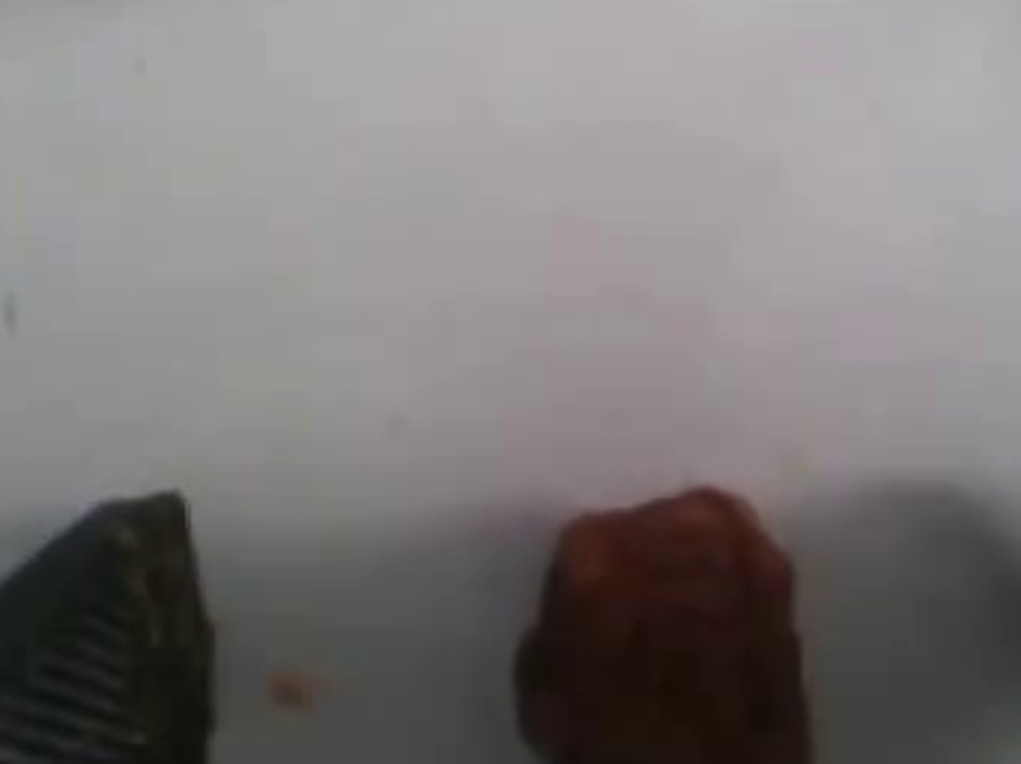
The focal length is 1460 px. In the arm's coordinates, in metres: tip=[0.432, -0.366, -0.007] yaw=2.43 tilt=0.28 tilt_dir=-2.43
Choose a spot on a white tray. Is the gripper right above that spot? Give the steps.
White tray: pixel (894, 123)
Spot straight below the gripper: (614, 590)
Offset right in the image ~ 0.025 m
Offset up in the image ~ 0.039 m
Image right, in the arm's axes = (cos(yaw), sin(yaw)) = (cos(2.43), sin(2.43)) = (-0.757, 0.653)
Image up, in the arm's axes = (-sin(yaw), cos(yaw)) = (-0.653, -0.757)
Move = offset right * image right + offset up * image up = 0.025 * (-0.757, 0.653) + 0.039 * (-0.653, -0.757) = (-0.044, -0.013) m
New position = tip + move = (0.432, -0.366) + (-0.044, -0.013) = (0.388, -0.379) m
Distance to move = sqrt((-0.044)**2 + (-0.013)**2) = 0.046 m
Lined up (within 0.02 m)? 0.046 >= 0.02, so no
